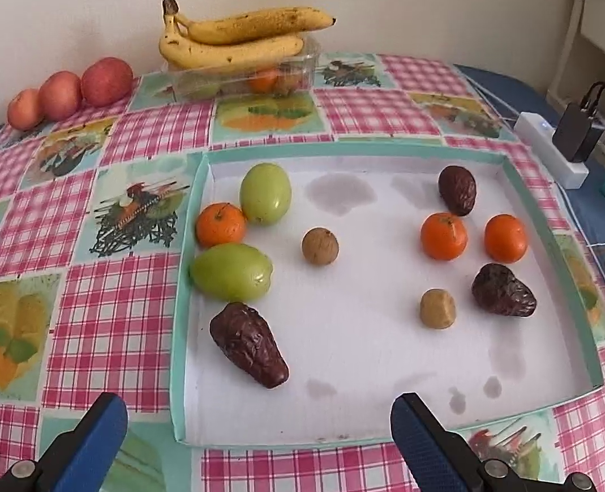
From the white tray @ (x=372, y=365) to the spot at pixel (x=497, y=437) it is 102 mm.
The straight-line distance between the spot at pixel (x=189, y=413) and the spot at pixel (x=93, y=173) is 272 mm.
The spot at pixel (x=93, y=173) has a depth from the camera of 313 mm.
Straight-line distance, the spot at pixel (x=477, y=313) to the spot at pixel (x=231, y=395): 178 mm.
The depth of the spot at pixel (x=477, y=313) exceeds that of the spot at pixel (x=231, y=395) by 37 mm.
